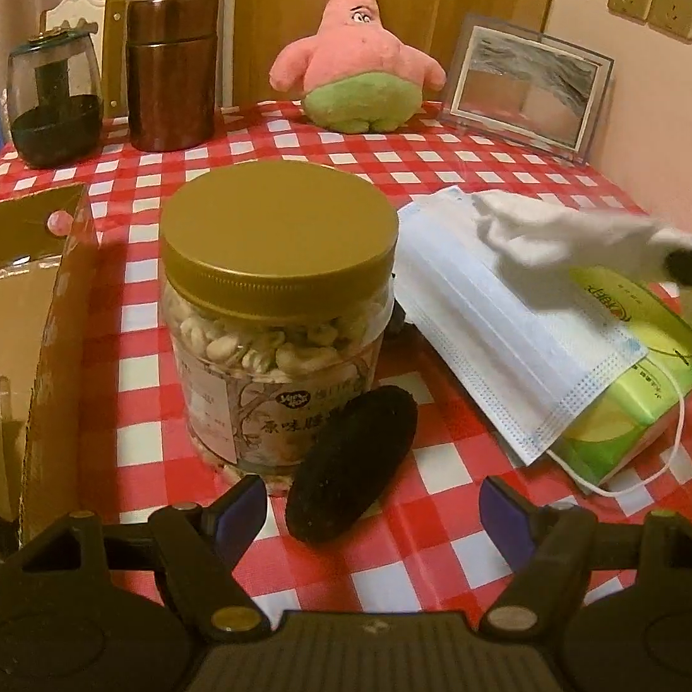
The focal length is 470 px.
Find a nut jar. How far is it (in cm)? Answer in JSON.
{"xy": [276, 253], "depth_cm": 15.2}
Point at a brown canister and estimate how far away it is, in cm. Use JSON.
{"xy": [171, 33], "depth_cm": 38.9}
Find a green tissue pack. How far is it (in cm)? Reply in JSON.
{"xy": [638, 406], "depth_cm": 19.9}
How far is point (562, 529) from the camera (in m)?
0.085
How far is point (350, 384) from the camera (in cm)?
19.9
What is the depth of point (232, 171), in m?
0.188
